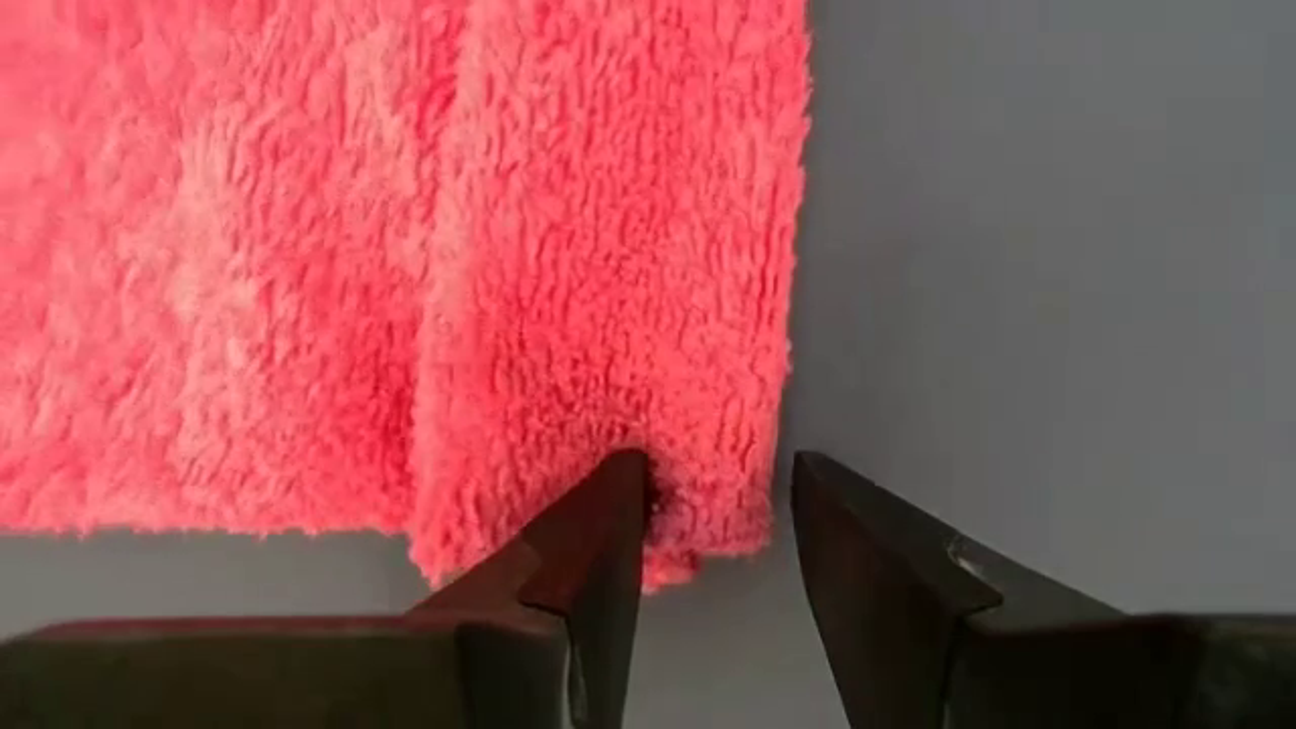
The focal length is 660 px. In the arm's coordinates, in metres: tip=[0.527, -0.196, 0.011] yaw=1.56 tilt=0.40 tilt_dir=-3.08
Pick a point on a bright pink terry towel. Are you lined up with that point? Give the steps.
Bright pink terry towel: pixel (397, 221)
Spot straight below the gripper: (714, 484)
Offset right in the image ≈ -0.053 m
Offset up in the image ≈ 0.044 m
Image right, in the arm's axes = (cos(yaw), sin(yaw)) = (cos(1.56), sin(1.56)) = (0.011, 1.000)
Image up, in the arm's axes = (-sin(yaw), cos(yaw)) = (-1.000, 0.011)
Move = offset right * image right + offset up * image up = -0.053 * (0.011, 1.000) + 0.044 * (-1.000, 0.011) = (-0.045, -0.053) m
New position = tip + move = (0.527, -0.196) + (-0.045, -0.053) = (0.482, -0.249) m
Length of the move = sqrt((-0.045)^2 + (-0.053)^2) = 0.070 m
Lined up (within 0.02 m)? 0.070 >= 0.02, so no
